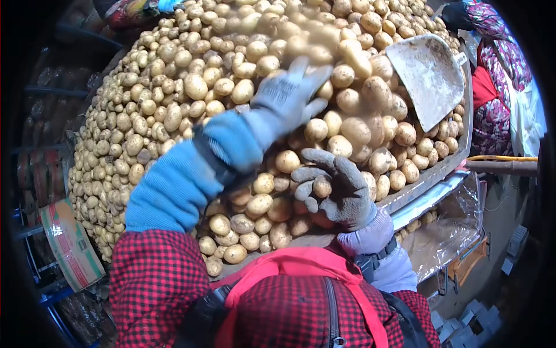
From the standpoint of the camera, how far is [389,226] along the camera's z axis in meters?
0.27

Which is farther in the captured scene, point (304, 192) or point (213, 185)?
point (304, 192)

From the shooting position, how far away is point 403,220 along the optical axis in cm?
35.2

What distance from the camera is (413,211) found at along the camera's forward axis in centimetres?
34.6

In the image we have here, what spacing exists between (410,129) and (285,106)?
262 millimetres

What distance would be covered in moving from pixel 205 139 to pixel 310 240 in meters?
0.28

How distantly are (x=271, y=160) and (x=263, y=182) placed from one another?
5.3cm

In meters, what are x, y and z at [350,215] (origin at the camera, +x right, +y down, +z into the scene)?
(0.111, 0.061, 0.269)

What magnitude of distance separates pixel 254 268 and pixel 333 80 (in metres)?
0.30

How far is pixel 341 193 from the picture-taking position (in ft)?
0.89

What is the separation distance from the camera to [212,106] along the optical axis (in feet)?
1.08

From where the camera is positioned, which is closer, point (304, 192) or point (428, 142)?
point (304, 192)

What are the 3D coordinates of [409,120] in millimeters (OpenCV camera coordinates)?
(291, -130, 312)

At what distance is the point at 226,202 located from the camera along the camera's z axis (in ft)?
1.21

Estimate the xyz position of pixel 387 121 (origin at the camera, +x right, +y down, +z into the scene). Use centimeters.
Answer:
(20.2, -10.5, 28.2)

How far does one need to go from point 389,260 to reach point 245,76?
1.529 feet

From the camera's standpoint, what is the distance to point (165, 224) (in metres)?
0.19

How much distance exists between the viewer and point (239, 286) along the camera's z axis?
0.562 feet

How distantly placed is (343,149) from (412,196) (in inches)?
8.75

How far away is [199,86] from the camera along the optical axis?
0.32m
